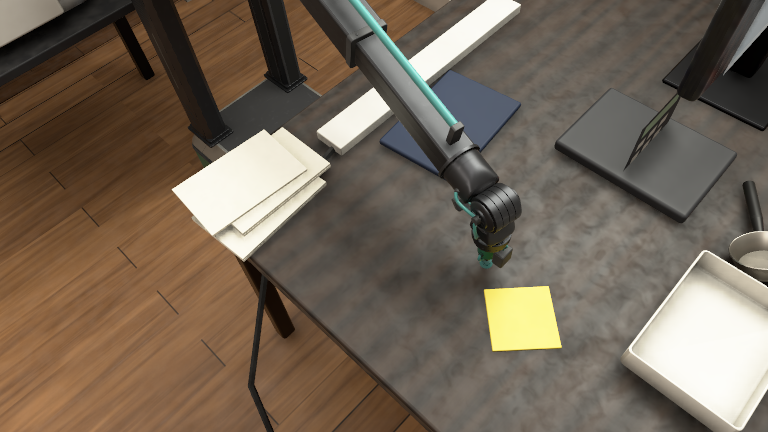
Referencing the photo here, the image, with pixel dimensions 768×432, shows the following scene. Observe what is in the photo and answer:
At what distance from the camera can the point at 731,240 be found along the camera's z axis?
1098mm

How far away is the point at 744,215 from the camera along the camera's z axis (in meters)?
1.127

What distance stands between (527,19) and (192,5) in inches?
77.56

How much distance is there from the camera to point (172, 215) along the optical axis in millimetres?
2137

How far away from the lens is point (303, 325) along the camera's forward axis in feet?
6.103

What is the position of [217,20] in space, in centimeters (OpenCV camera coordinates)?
(-80.4, -94.5, 277.2)

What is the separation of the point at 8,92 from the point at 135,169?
836mm

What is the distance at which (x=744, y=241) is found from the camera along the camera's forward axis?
1073 mm

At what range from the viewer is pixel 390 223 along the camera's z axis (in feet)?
3.820

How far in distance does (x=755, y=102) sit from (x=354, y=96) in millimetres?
901

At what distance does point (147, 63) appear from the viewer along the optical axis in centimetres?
250.8

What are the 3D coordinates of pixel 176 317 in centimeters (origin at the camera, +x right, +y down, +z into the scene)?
(-68.8, 33.7, 190.3)

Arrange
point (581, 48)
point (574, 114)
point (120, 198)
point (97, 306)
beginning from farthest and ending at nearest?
point (120, 198), point (97, 306), point (581, 48), point (574, 114)

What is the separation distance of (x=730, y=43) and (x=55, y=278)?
2.089m

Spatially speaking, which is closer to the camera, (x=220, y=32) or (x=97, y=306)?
(x=97, y=306)

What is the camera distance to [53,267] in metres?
2.040

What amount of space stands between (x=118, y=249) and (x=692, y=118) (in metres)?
1.853

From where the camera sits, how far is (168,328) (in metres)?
1.882

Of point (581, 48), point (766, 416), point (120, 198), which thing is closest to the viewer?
point (766, 416)

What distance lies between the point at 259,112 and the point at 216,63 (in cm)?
69.9

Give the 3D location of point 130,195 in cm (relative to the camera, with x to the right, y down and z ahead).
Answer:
(-97.3, -7.9, 220.1)

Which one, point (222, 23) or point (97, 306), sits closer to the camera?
point (97, 306)

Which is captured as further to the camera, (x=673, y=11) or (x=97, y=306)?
(x=97, y=306)
